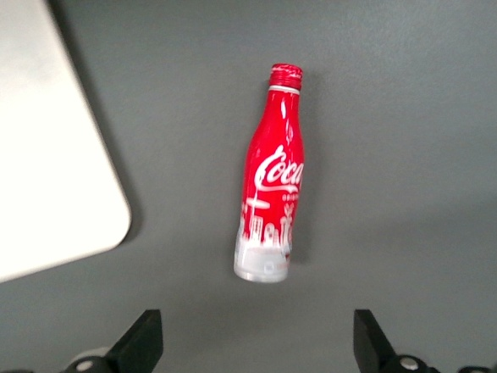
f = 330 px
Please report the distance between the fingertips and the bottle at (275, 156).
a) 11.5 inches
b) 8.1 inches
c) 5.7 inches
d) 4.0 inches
c
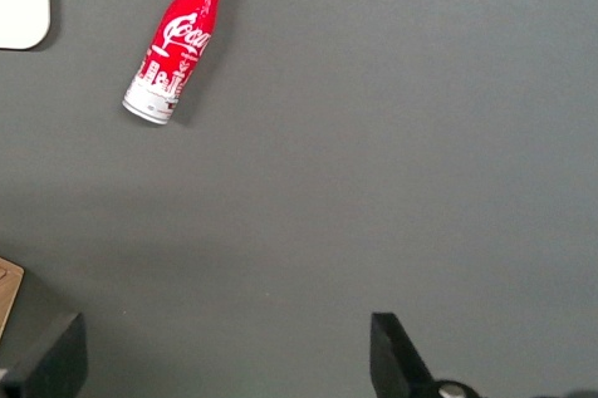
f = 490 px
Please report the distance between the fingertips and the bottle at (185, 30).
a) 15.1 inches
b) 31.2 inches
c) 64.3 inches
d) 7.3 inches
a
